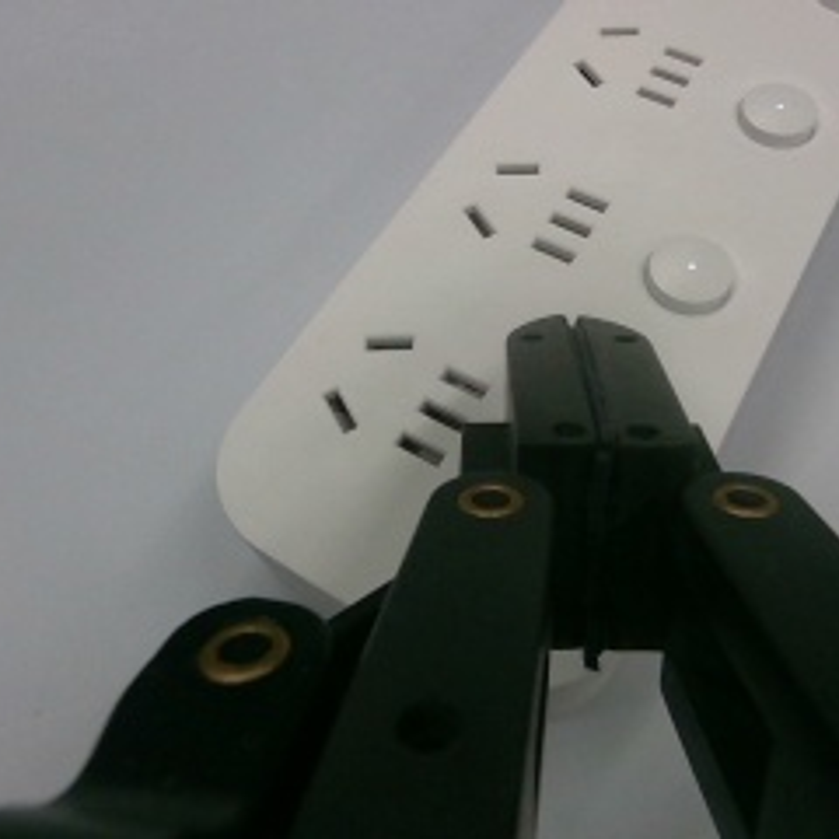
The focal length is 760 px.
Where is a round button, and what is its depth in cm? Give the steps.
Position in the image: (690, 267)
Edge pixels: (644, 276), (735, 276)
Span in the image = 735 − 644 = 91 px
Real span ≈ 1.6 cm
Depth = focal length × real span ÷ span in the image = 760 × 1.6 ÷ 91 = 13.4 cm
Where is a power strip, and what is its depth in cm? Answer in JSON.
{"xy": [624, 201], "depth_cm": 13.9}
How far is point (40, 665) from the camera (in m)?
0.133
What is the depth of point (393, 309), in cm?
12.9
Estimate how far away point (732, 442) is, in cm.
15.0
